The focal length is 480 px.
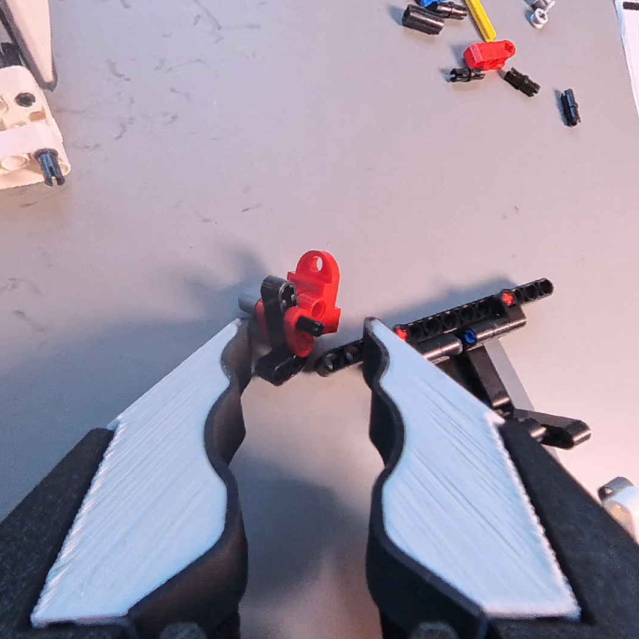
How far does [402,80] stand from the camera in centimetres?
21.0

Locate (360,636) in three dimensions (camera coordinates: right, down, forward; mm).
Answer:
(12, 100, 141)

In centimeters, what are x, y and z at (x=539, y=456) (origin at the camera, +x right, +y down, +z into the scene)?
(3.9, 2.5, 8.5)

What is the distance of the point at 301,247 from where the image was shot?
0.565 feet

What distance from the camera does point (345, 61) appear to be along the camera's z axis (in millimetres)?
202

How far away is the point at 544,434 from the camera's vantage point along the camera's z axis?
0.489 feet

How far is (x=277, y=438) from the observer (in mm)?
150

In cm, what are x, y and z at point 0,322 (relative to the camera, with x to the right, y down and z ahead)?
(-8.8, 0.2, 13.2)

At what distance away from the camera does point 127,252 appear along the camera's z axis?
0.493 feet

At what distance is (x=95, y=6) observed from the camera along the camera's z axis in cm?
16.9

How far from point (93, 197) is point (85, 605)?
0.124 m

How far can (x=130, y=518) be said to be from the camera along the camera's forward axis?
0.071 m

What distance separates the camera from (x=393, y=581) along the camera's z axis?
0.068m
